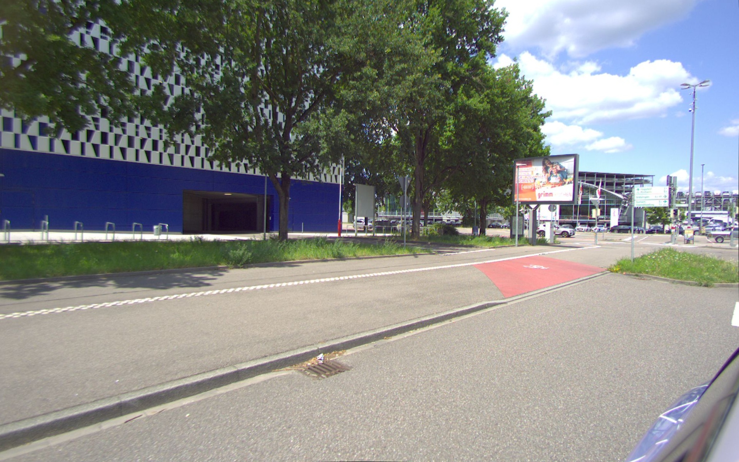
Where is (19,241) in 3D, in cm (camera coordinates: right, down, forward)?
(-1453, 60, 1606)

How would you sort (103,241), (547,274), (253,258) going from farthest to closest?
(103,241) → (547,274) → (253,258)

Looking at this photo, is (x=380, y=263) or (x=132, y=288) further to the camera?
(x=380, y=263)

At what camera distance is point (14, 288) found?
6.75 metres

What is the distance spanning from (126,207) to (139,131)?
4745 mm

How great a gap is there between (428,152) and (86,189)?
2229 cm

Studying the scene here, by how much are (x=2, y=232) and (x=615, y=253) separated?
3061 centimetres

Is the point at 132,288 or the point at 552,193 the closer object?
the point at 132,288

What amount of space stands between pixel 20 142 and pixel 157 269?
60.5 feet

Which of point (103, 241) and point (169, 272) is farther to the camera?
point (103, 241)

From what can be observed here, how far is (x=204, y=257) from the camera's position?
10104 mm

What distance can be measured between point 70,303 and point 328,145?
10204mm

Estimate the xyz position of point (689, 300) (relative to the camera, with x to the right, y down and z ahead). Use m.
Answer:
(6.84, 1.50, 8.05)

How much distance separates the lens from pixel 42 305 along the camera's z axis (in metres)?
5.69

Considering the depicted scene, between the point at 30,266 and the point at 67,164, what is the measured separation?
17.5 meters

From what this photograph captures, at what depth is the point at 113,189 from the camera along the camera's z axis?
23.7 meters

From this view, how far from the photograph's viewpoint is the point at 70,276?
25.2ft

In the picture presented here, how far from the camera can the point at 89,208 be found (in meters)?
22.8

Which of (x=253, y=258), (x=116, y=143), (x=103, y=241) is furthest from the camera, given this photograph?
(x=116, y=143)

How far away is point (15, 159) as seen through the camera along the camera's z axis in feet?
66.6

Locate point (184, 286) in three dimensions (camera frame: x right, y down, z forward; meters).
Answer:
(-3.51, 1.12, 7.45)

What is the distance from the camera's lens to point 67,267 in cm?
798

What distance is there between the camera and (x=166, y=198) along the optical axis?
85.3 ft
